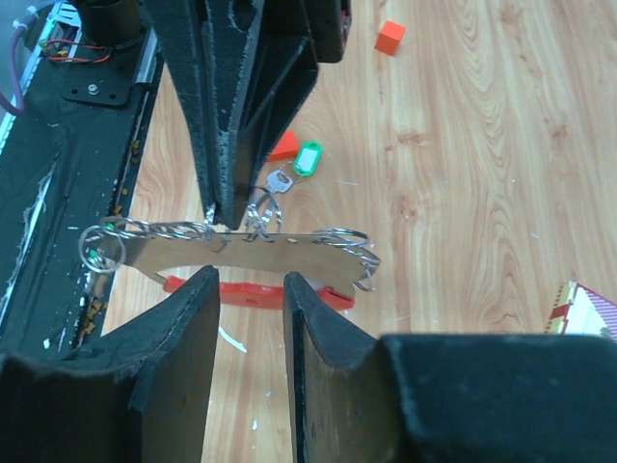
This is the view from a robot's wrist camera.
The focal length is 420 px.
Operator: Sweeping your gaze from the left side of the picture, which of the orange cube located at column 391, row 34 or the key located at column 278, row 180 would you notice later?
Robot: the orange cube
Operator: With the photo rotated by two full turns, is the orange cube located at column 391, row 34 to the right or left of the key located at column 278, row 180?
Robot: right
